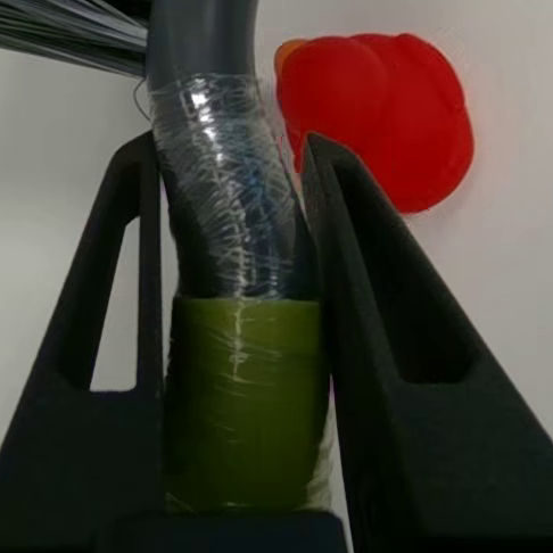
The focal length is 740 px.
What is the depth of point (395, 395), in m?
0.073
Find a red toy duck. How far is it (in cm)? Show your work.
Pixel: (368, 87)
Endpoints: (288, 129), (468, 118)
Size in pixels = √((468 - 288)² + (129 - 118)²) = 180 px
Physical size ≈ 4.4 cm
Distance = focal length × physical size / size in pixels = 740 × 4.4 / 180 = 18.1 cm
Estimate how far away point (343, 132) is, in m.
0.179
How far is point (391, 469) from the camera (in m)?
0.068
